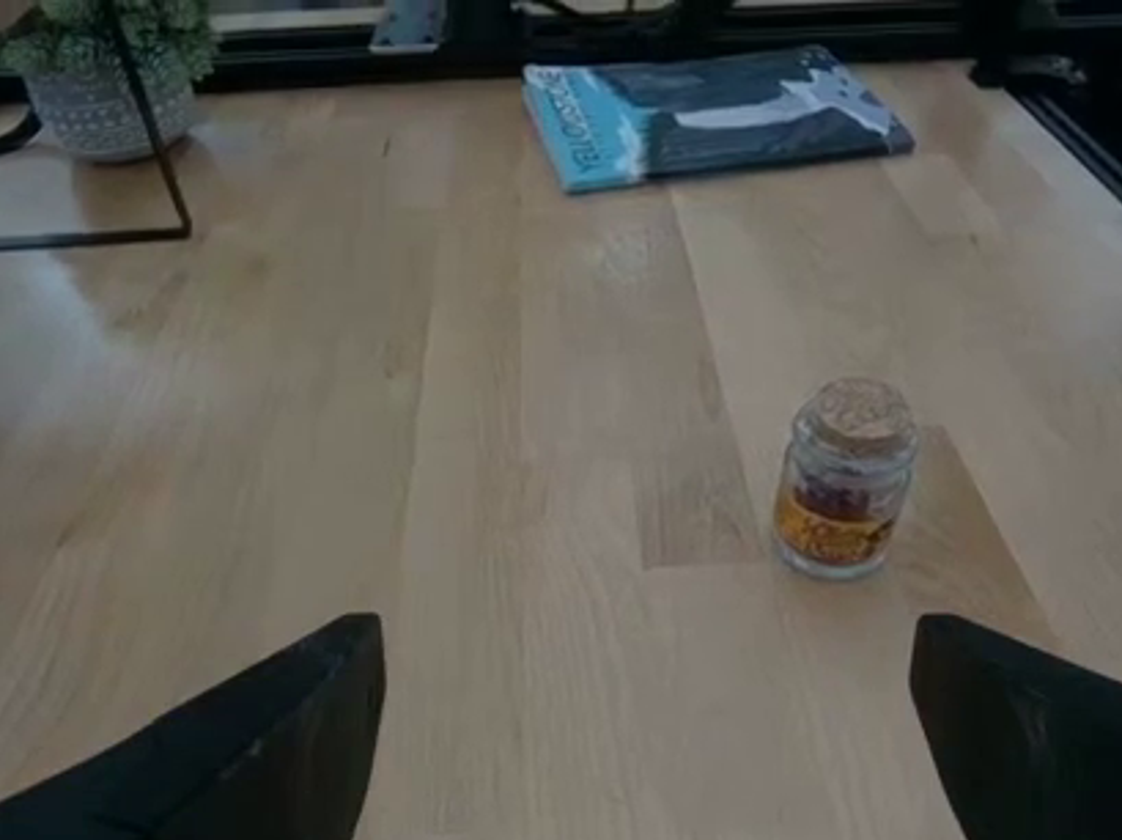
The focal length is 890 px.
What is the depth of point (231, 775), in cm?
7.0
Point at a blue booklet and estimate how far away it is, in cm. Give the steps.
Location: (640, 122)
Edges: (538, 130), (885, 106)
Size in pixels = √((885 − 538)² + (130 − 106)²) = 348 px
True size ≈ 21.9 cm
Distance from the camera = focal length × true size / size in pixels = 890 × 21.9 / 348 = 56.0 cm
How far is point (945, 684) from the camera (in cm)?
9.9
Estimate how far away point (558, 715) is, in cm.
26.4
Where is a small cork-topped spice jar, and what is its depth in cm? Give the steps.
Location: (854, 437)
Edges: (820, 574), (869, 380)
Size in pixels = √((869 − 820)² + (574 − 380)²) = 200 px
True size ≈ 6.5 cm
Distance from the camera = focal length × true size / size in pixels = 890 × 6.5 / 200 = 28.9 cm
